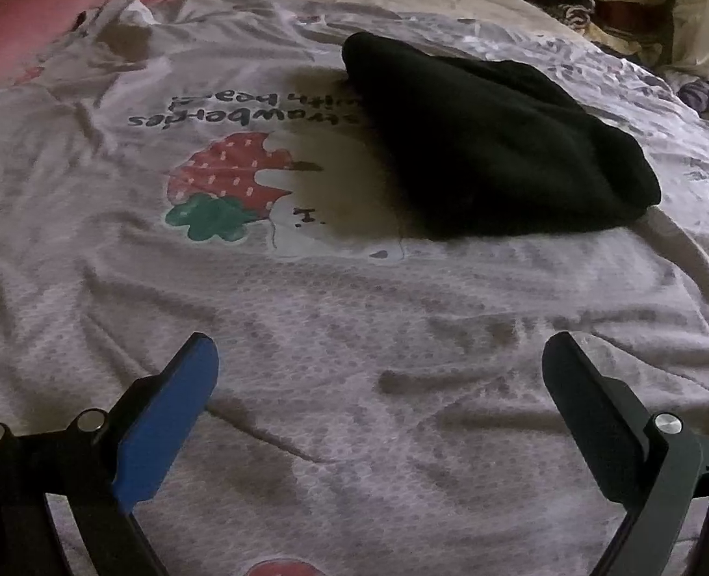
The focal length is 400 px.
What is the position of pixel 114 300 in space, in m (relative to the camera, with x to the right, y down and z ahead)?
(-0.117, 0.010, 0.171)

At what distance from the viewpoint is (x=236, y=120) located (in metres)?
0.30

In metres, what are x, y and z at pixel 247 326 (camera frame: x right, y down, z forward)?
(-0.047, 0.018, 0.173)

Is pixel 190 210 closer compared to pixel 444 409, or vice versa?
pixel 444 409

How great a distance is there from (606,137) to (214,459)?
0.31 meters

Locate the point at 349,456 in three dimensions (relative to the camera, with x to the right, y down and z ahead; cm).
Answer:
(-0.2, 6.6, 14.8)

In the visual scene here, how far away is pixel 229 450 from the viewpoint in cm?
14.3

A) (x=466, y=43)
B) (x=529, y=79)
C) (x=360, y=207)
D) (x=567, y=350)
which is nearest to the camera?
(x=567, y=350)

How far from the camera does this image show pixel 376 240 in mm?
223

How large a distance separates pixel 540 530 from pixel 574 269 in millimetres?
154

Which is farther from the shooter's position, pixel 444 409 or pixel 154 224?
pixel 154 224

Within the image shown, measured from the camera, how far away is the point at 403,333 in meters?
0.18

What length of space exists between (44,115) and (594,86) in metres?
0.74

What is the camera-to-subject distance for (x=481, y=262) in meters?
0.21

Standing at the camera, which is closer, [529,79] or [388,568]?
[388,568]

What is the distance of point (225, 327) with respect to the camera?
0.17m

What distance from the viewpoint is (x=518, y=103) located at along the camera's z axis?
0.814 feet

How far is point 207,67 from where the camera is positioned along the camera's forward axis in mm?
344

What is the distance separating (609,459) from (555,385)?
1.30 inches

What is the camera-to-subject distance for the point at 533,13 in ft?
3.24

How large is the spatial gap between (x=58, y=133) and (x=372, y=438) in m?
0.34

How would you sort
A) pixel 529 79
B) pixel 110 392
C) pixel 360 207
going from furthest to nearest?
pixel 529 79 → pixel 360 207 → pixel 110 392

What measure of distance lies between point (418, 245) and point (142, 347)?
0.15 metres
